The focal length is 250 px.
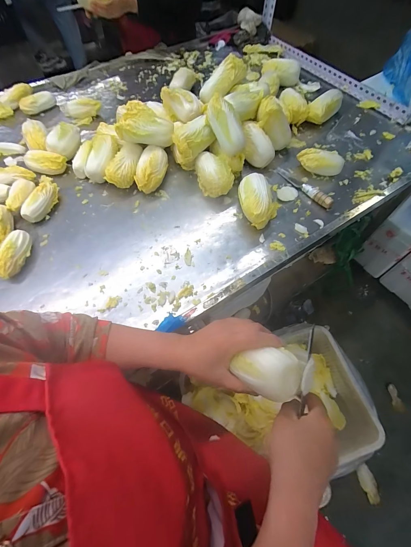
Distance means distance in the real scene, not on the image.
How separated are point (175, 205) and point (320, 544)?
737 mm

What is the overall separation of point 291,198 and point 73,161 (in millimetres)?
607

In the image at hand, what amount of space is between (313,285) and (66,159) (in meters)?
1.209

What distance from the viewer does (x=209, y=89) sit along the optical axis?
736mm

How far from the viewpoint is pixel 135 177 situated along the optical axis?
25.74 inches

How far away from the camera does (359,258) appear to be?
131.3 centimetres

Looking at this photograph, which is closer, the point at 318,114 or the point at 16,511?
the point at 16,511

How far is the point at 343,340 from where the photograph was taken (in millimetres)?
1280

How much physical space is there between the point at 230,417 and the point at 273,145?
2.848 feet

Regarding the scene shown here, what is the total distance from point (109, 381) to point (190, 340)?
0.121m

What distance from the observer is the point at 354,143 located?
0.773 m

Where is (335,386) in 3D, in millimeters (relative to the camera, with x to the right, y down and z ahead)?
(500, 436, 969)

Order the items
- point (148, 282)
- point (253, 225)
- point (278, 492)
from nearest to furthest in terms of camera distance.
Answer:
point (278, 492)
point (148, 282)
point (253, 225)

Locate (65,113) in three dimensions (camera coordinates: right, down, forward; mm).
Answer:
(-471, -542, 848)

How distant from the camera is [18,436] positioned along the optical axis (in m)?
0.171

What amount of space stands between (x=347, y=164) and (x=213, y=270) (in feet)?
1.728

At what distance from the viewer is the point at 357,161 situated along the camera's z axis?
73.2cm

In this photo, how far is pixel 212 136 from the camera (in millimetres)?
665

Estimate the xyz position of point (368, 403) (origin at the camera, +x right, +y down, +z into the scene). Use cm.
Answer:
(58.1, 46.5, 89.8)

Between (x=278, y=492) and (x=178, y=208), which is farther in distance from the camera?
(x=178, y=208)

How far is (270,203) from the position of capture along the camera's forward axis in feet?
1.957

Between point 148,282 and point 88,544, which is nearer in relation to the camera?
point 88,544

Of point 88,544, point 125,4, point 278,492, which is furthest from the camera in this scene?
point 125,4
